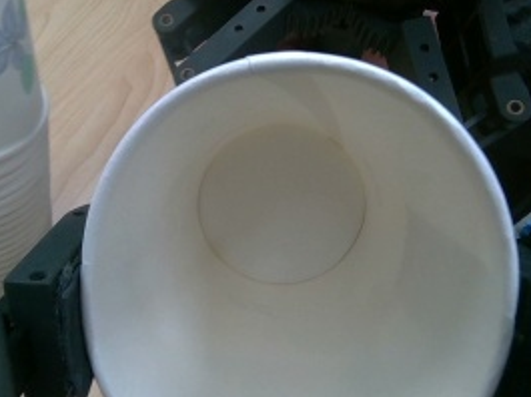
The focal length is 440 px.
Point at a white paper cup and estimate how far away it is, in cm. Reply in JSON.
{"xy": [299, 253], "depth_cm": 13.4}
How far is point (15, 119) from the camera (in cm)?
15.9
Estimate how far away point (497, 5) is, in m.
0.14
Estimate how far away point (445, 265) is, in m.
0.08
